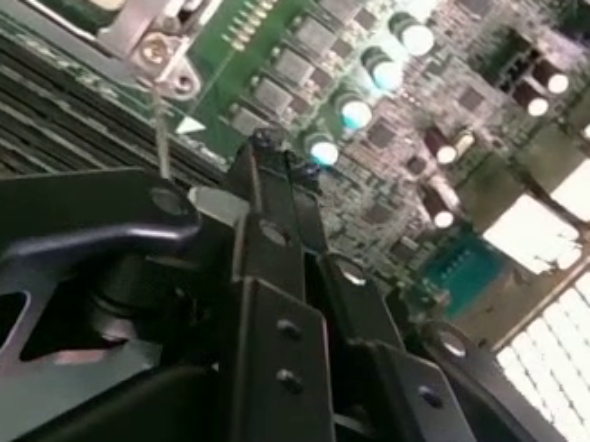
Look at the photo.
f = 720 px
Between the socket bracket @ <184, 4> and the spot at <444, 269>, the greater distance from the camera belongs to the spot at <444, 269>.
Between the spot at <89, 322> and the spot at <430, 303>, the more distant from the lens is the spot at <430, 303>.
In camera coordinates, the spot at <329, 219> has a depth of 9 in.
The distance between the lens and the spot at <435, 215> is 9 in.
